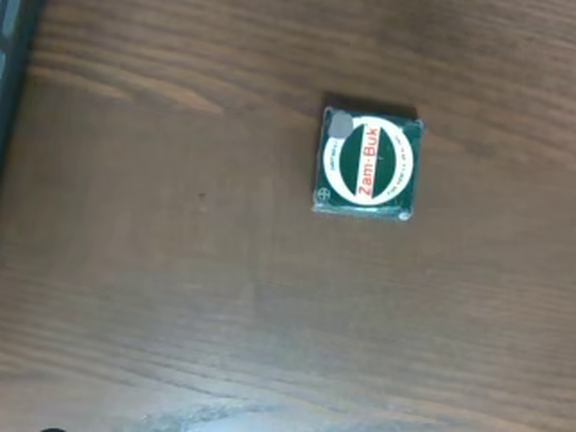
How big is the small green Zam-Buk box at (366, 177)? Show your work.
Actual size: about 6.6 cm
Endpoints: (363, 216), (373, 111)
Apparent size = sqrt((373 - 363)^2 + (216 - 111)^2) = 105 px
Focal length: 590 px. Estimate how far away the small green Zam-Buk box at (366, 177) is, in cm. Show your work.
Depth = focal length * actual size / apparent size = 590 * 6.6 / 105 = 37.1 cm
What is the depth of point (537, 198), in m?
0.40
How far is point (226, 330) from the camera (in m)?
0.37
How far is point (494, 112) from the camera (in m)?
0.40
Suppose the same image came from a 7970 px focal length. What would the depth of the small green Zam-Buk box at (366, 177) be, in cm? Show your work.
Depth = focal length * actual size / apparent size = 7970 * 6.6 / 105 = 501.0 cm
